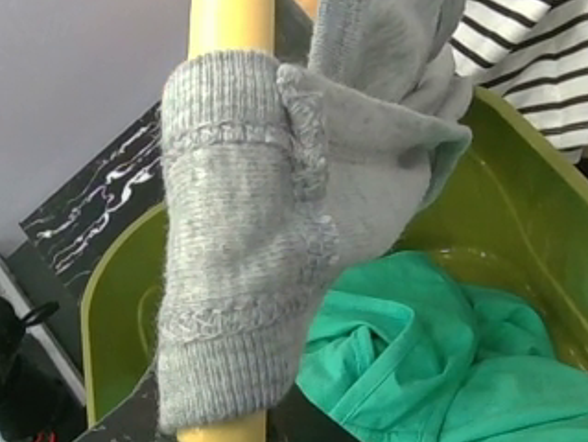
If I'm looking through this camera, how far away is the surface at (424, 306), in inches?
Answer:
Around 17 inches.
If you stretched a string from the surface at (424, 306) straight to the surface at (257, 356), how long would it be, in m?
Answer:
My estimate is 0.36 metres.
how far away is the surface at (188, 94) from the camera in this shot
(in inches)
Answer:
I'd estimate 4 inches.
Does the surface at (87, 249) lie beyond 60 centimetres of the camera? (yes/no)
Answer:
yes
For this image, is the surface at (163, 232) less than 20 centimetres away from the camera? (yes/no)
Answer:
no
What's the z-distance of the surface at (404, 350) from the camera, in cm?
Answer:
I'd estimate 39 centimetres.
